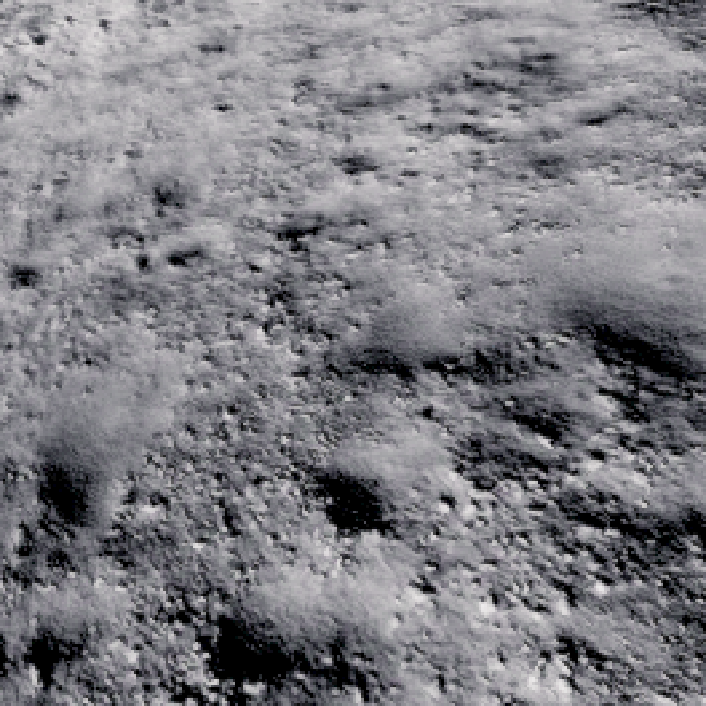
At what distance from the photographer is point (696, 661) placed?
13.5ft

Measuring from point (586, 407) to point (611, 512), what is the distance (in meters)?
0.71

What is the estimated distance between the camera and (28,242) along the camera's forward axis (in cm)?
1009

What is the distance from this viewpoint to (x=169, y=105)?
11.4 meters

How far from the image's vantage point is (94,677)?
5152 mm

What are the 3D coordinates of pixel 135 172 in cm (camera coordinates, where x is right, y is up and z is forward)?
(-277, 229, 1034)

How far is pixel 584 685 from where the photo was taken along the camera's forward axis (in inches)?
165

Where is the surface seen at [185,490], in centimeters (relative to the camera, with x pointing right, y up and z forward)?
(-117, -89, 599)

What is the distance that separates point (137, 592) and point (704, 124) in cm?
532

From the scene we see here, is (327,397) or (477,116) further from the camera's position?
(477,116)

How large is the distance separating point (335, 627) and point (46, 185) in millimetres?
8354

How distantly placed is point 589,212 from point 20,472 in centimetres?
484

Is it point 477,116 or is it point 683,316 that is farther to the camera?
point 477,116

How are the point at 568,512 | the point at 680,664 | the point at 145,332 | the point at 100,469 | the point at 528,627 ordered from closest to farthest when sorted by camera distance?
the point at 680,664, the point at 528,627, the point at 568,512, the point at 100,469, the point at 145,332

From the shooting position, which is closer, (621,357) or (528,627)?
(528,627)

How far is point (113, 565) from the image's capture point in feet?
18.8

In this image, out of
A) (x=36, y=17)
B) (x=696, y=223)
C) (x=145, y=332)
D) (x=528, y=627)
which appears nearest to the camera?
(x=528, y=627)

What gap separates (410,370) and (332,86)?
5047mm

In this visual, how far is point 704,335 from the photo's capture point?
5325mm

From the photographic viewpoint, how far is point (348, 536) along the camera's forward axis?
17.2ft

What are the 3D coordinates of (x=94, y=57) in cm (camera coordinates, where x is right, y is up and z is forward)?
(-463, 528, 1420)

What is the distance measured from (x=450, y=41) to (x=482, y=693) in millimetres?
7220

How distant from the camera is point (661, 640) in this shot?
13.9ft
